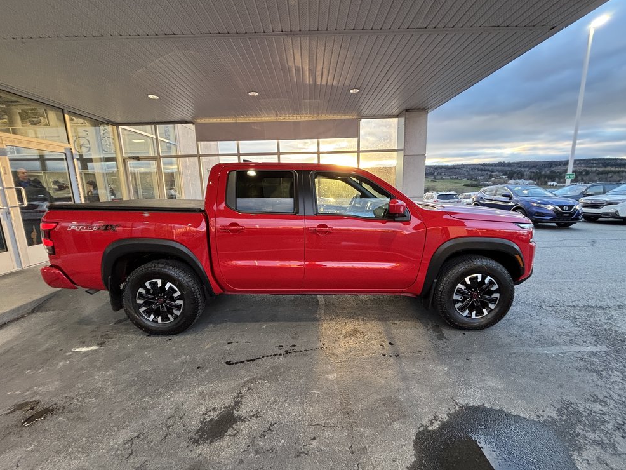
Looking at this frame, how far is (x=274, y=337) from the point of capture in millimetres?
3153

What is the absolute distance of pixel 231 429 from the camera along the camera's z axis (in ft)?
6.46

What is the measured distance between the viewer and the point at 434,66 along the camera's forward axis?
5696mm

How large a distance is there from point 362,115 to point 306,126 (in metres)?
1.93

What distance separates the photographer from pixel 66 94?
253 inches

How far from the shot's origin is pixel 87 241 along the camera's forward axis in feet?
10.0

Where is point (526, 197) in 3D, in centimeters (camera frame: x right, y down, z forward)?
(798, -139, 1057)

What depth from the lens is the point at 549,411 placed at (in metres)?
2.09

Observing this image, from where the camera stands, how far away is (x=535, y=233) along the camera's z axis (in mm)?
9325

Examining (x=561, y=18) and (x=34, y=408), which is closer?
(x=34, y=408)

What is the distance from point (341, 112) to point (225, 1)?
6024mm

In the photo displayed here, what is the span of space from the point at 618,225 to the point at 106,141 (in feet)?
59.7

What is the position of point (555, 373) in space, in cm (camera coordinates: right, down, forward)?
(216, 124, 250)

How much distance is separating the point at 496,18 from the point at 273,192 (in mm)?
4219

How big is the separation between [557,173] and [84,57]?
113ft

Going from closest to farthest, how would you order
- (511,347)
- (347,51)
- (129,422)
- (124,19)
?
(129,422), (511,347), (124,19), (347,51)

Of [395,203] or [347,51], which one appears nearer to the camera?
[395,203]

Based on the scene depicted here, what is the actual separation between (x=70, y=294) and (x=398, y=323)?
5112mm

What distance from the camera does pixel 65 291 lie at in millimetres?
4619

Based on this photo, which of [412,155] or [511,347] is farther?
[412,155]

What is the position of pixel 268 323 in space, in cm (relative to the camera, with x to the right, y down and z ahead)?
(-55, 110, 347)

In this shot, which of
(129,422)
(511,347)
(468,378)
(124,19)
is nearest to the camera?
(129,422)

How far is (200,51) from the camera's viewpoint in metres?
4.83
